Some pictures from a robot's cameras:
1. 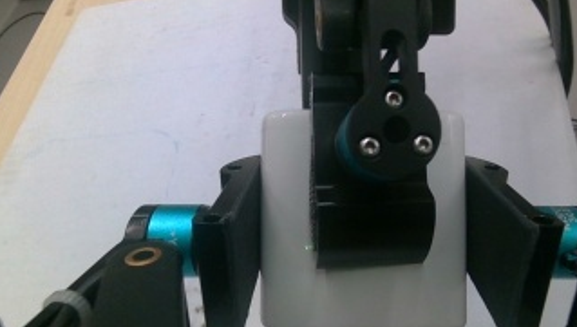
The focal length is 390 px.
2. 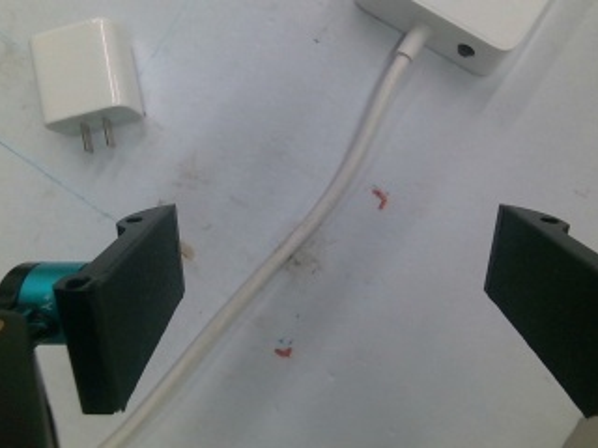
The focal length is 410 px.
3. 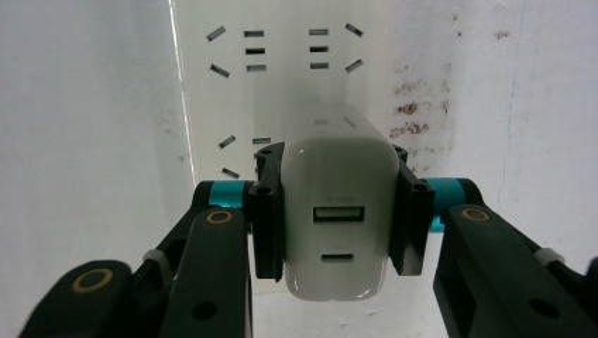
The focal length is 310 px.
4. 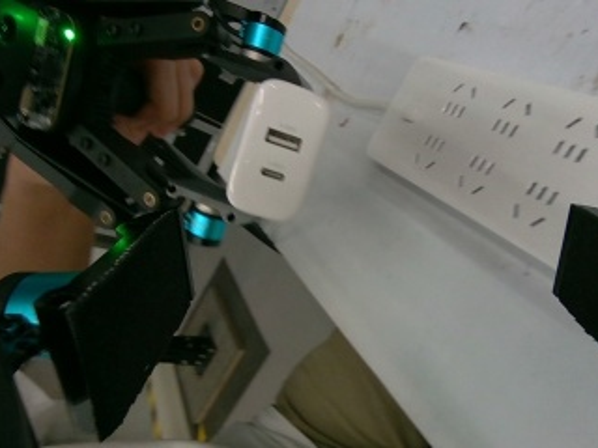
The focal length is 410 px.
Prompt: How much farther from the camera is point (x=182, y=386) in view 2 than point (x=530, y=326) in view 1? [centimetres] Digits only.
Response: 14.8

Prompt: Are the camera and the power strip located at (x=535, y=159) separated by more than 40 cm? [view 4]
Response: Nope

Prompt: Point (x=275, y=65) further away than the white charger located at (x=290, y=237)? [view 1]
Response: Yep

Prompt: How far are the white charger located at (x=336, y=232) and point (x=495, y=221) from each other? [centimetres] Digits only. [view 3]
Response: 3.9

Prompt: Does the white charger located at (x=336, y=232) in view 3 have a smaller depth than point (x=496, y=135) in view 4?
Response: Yep

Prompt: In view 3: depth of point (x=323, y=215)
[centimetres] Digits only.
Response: 8.7

